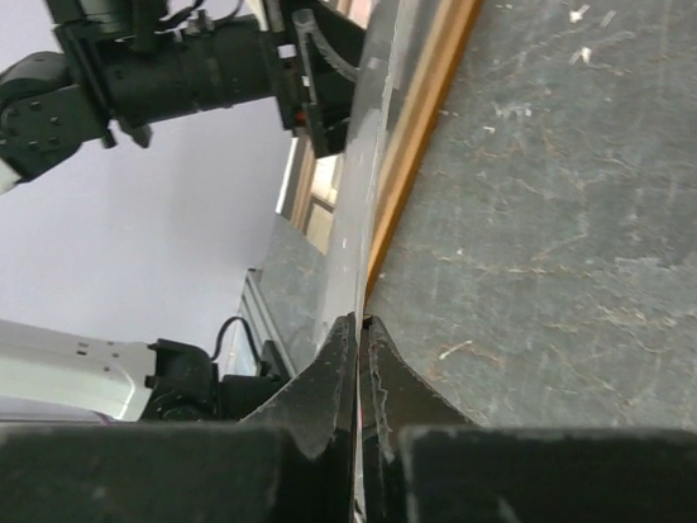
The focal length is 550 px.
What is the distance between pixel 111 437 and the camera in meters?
0.034

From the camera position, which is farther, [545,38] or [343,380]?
[545,38]

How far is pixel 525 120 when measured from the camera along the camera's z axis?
0.964ft

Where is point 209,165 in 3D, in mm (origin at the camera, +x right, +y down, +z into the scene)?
(-203, -141, 808)

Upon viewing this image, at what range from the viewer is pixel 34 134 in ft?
1.182

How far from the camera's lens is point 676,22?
8.45 inches

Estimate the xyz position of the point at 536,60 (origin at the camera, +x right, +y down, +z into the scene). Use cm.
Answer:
(10.2, -10.8, 29.1)

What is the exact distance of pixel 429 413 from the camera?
0.266 feet

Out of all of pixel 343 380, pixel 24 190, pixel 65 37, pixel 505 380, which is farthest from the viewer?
pixel 24 190

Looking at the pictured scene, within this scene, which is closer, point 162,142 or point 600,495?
point 600,495

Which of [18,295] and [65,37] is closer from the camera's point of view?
[65,37]

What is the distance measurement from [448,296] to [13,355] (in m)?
0.380

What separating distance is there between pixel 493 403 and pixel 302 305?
0.339 metres

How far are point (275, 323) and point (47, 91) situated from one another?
397mm

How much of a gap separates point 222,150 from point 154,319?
289 millimetres

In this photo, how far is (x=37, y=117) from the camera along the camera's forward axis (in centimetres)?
35.3

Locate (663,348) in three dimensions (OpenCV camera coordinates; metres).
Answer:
(0.118, 0.033, 0.199)

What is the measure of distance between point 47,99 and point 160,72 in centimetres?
7.1

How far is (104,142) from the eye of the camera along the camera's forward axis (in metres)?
0.375

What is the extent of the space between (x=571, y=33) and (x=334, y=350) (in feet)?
0.772

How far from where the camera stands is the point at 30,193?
29.65 inches

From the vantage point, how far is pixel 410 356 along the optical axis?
1.212ft

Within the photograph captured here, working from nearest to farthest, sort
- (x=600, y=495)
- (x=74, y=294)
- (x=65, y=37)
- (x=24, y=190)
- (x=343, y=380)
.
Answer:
(x=600, y=495)
(x=343, y=380)
(x=65, y=37)
(x=24, y=190)
(x=74, y=294)
